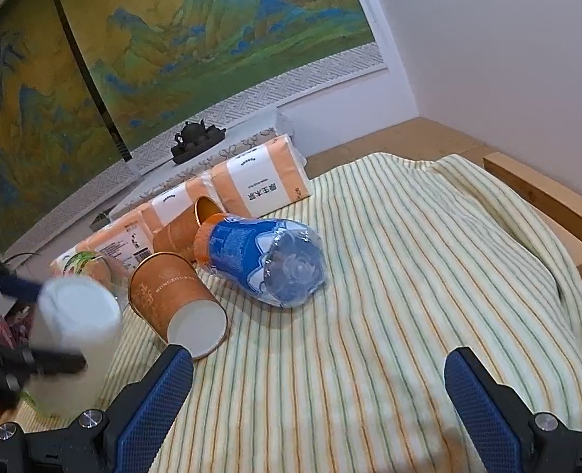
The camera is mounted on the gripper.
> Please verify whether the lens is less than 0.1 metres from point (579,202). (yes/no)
No
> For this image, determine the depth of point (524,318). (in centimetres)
The depth is 15.4 centimetres.
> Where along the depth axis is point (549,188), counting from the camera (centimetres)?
About 27.8 centimetres.
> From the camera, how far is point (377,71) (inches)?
It's roughly 63.7 inches from the lens.
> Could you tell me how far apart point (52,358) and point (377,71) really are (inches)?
The distance is about 72.6 inches.
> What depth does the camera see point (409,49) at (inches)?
55.3 inches from the camera.
